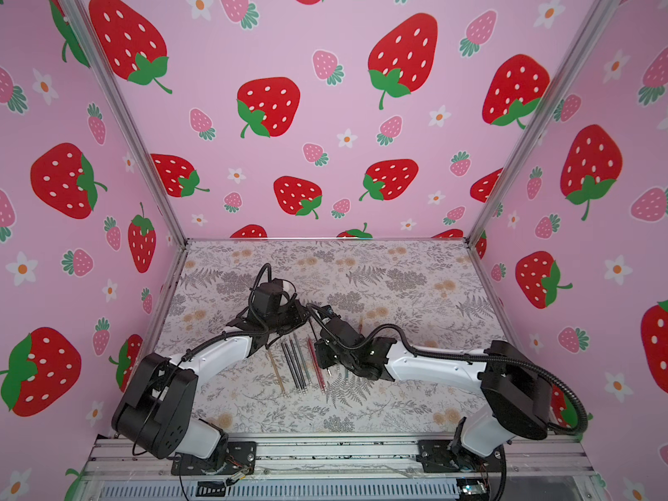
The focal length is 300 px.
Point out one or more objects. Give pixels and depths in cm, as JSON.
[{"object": "red pencil", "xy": [313, 353], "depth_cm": 92.9}, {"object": "aluminium frame rail base", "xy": [530, 469], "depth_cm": 73.9}]
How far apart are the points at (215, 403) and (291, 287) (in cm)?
43.9
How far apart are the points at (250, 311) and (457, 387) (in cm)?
44.4
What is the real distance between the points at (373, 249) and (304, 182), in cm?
38.1
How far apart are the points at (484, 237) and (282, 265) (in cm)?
80.8
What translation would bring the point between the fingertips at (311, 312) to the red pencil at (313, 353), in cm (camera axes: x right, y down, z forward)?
0.6, 13.3, 4.7
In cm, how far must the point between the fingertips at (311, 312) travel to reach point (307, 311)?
1.3
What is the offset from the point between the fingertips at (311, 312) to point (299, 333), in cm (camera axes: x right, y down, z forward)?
-3.8, 8.2, 9.7
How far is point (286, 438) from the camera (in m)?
0.79
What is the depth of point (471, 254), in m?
1.24
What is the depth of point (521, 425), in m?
0.45
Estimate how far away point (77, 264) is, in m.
0.72
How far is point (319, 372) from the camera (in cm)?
89.5
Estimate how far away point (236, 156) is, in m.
1.00
